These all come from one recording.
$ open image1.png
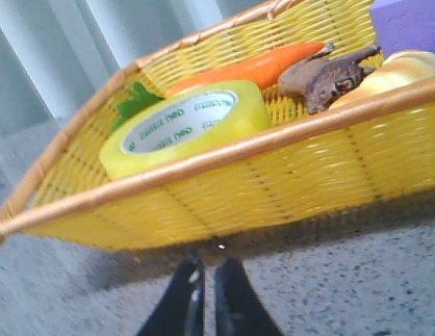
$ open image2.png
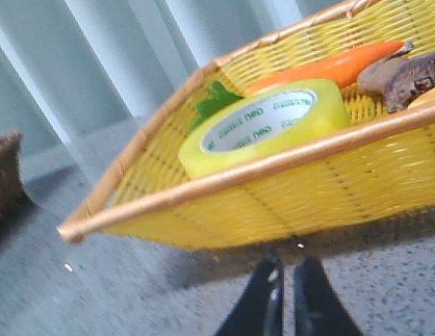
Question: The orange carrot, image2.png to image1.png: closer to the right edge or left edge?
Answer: left edge

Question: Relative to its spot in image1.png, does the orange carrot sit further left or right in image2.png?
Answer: right

